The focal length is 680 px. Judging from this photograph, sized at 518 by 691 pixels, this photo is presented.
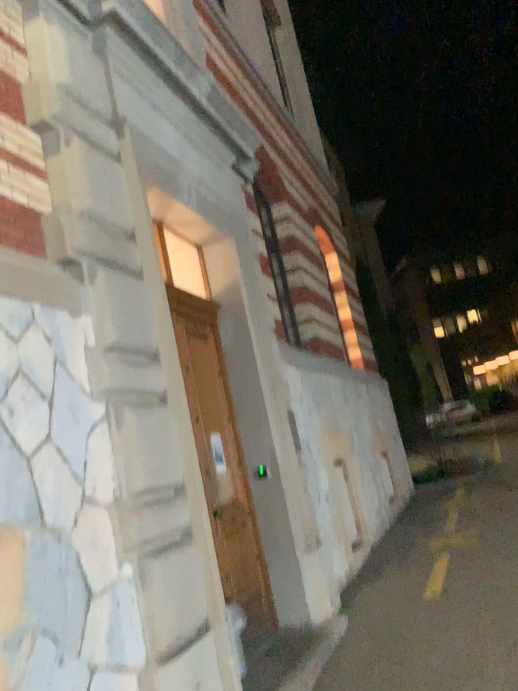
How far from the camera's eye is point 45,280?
330cm

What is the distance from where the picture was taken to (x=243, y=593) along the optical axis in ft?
15.2

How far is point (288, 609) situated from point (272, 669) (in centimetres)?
66

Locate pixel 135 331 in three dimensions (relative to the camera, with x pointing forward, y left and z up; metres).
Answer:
(3.91, 0.71, 0.08)

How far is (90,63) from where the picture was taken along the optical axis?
417cm

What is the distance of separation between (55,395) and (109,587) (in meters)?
0.92

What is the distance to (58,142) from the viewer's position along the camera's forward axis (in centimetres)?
379

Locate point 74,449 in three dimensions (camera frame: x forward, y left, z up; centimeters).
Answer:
(318, 85, -48)

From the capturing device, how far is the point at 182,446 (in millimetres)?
4003

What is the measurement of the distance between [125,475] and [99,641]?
0.79 metres

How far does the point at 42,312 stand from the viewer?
10.5 feet

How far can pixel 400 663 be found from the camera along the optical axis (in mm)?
4409

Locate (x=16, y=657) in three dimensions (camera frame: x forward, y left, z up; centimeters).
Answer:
(252, 87, -113)

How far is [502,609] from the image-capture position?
4901 millimetres

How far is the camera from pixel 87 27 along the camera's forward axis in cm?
420

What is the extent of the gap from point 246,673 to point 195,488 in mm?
1234

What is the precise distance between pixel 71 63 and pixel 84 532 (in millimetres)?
2720

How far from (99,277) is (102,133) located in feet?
3.26
